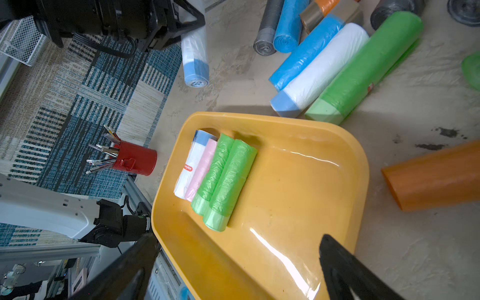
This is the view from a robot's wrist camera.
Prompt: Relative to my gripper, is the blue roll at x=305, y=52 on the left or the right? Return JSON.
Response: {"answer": "right"}

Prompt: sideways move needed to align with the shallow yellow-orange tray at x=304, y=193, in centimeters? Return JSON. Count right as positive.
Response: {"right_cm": 9.6}

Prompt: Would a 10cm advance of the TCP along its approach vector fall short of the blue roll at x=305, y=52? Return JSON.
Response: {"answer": true}

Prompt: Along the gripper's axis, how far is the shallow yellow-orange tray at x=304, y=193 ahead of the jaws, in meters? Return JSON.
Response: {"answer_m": 0.130}

